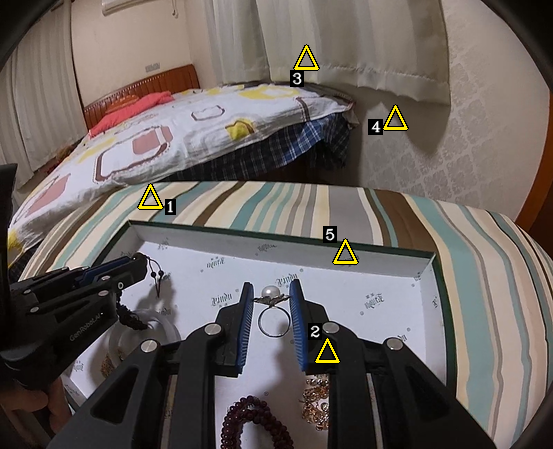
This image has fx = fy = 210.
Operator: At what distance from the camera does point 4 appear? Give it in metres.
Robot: 0.544m
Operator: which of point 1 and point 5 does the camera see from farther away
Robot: point 1
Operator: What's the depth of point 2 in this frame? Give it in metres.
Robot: 0.070m
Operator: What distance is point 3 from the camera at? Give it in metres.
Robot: 0.582m
